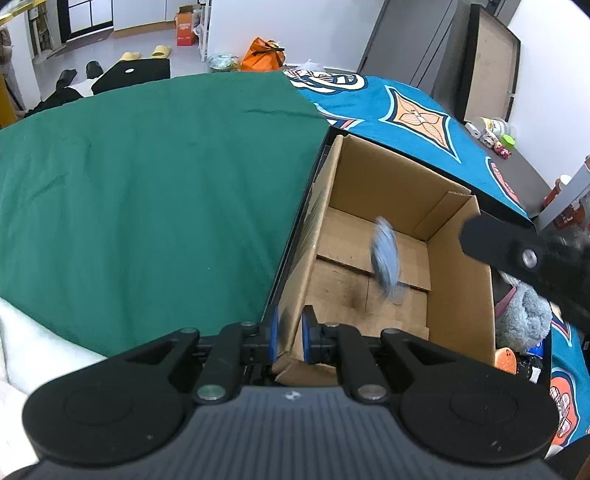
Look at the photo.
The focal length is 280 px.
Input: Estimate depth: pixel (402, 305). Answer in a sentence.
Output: Measured from the camera, pixel (402, 305) is 24.2 centimeters away.
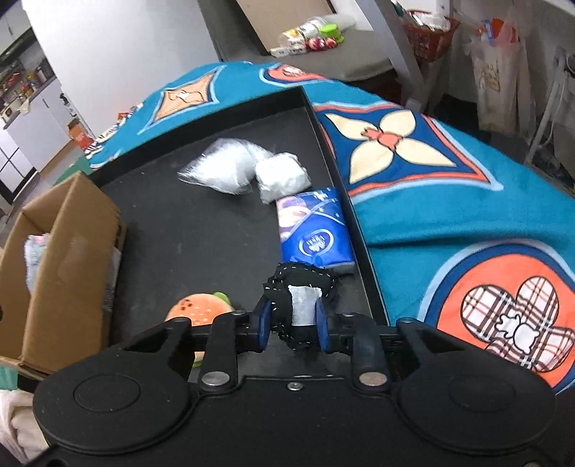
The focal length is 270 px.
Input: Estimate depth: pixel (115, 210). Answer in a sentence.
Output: Measured from the camera, pixel (115, 210) is 23.3 centimeters away.
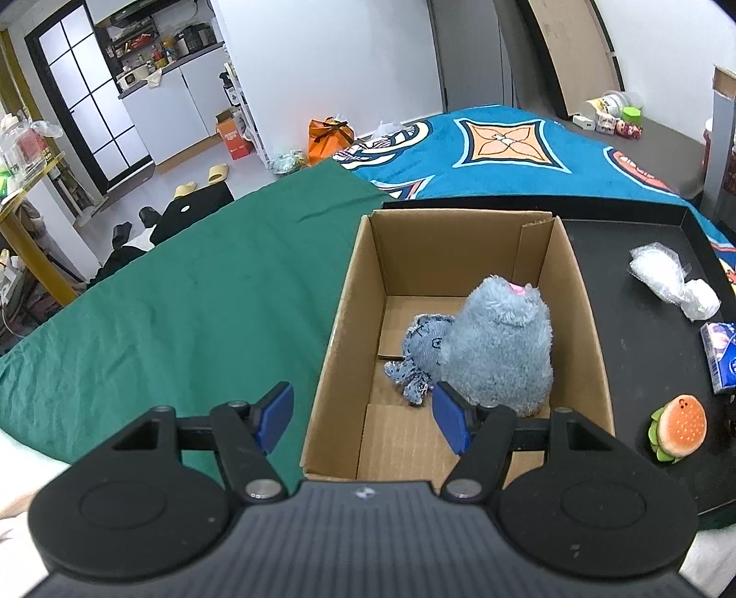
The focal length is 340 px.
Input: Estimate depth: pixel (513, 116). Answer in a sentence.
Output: Measured from the camera, pixel (513, 116) is 52.2 centimeters away.
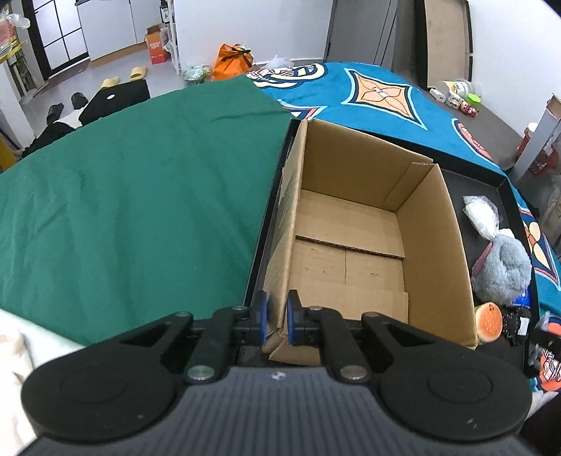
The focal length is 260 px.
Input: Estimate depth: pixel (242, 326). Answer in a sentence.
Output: Measured from the camera, pixel (242, 326) is 9.4 centimeters away.
